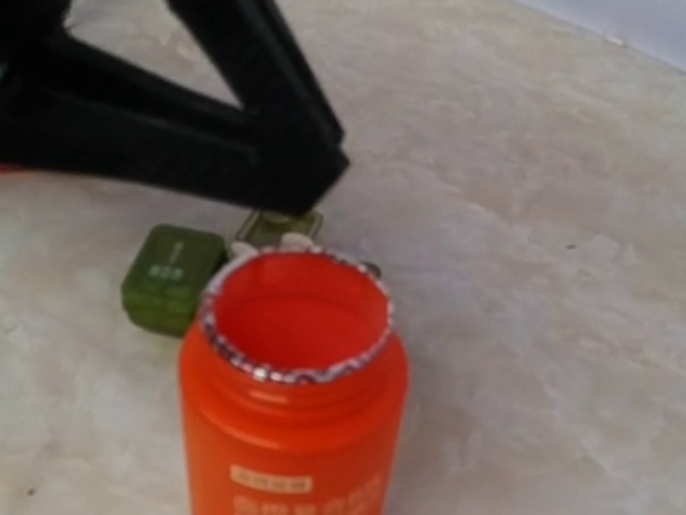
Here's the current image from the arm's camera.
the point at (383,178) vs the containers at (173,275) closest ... the containers at (173,275)
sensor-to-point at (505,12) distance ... 550mm
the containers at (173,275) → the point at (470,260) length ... 127mm
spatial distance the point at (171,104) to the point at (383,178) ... 241mm
